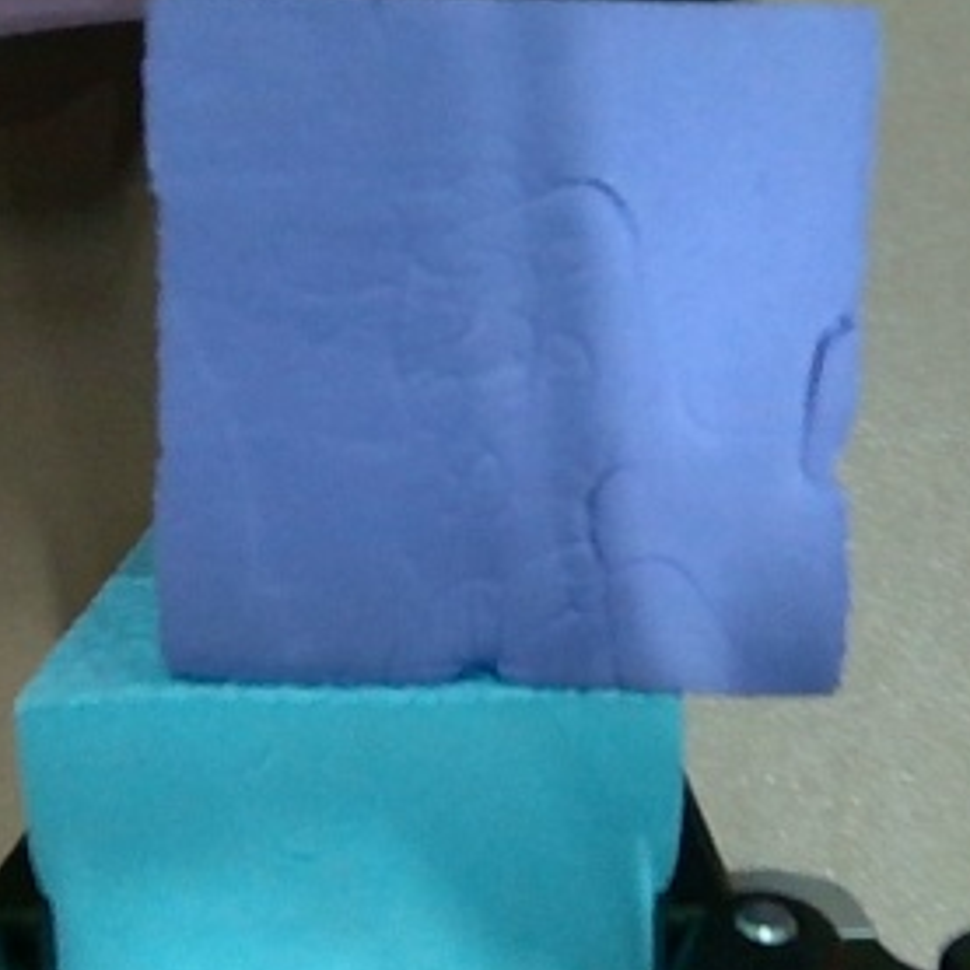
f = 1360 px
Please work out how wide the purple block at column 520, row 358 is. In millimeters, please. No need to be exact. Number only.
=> 57
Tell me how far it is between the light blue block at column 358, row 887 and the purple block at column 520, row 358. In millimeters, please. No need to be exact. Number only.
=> 49
